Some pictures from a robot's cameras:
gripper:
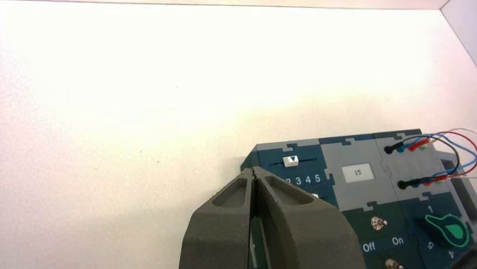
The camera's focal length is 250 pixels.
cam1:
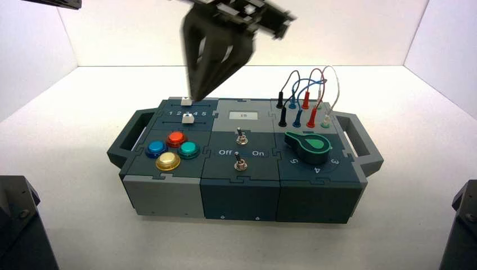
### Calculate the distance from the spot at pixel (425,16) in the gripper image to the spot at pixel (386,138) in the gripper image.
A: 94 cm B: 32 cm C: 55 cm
C

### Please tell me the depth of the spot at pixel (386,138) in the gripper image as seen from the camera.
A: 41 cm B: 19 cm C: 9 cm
A

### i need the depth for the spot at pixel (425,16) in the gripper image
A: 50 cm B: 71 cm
B

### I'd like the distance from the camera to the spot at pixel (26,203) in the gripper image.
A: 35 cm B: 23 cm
A

